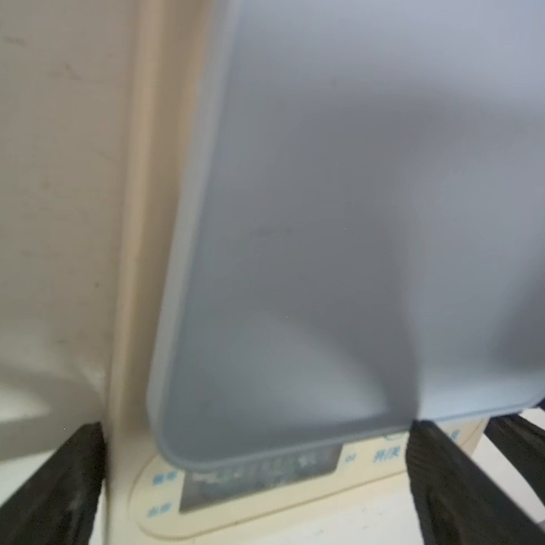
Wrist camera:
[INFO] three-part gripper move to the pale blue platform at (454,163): right: 0.038 m; up: 0.066 m; forward: 0.009 m
